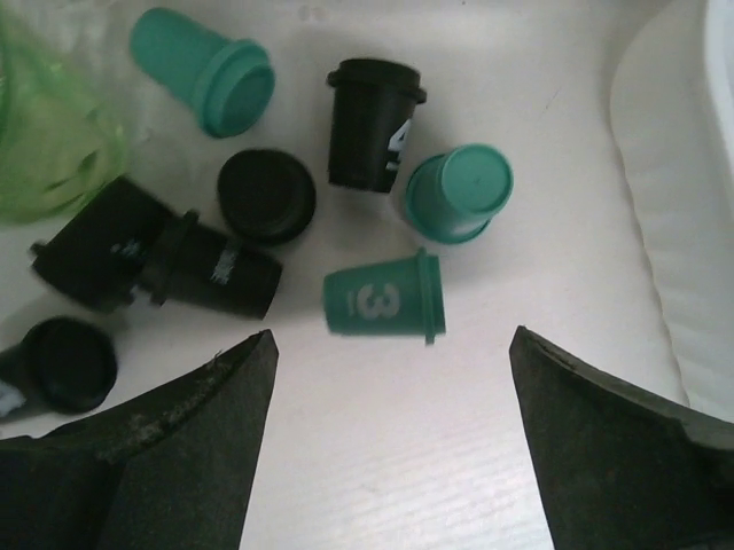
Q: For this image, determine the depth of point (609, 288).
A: ~19.0 cm.
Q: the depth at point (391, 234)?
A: ~18.0 cm.
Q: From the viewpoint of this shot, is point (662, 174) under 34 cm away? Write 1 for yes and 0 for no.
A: 1
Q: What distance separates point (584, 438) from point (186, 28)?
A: ~16.2 cm.
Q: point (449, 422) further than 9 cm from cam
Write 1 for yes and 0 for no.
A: 1
